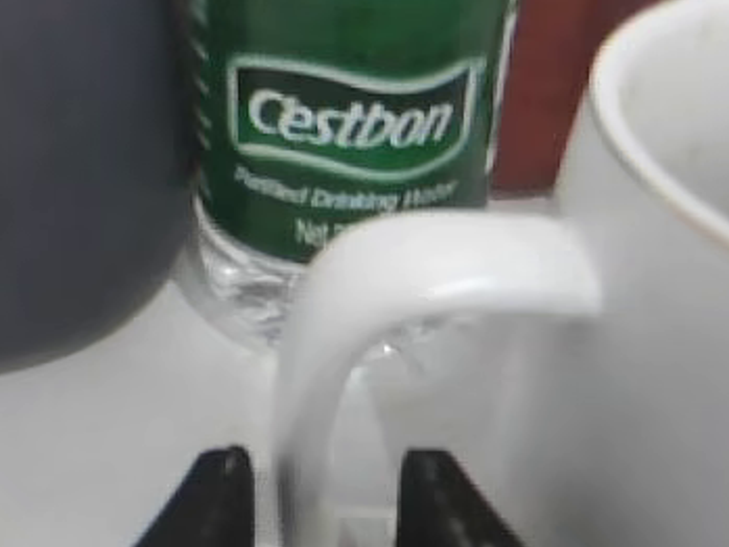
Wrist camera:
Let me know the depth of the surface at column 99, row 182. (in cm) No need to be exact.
18
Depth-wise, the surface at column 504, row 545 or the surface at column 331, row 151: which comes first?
surface at column 504, row 545
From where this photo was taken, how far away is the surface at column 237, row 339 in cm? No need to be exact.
21
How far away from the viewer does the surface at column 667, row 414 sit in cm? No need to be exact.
10
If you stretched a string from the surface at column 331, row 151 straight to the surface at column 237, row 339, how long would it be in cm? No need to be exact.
5
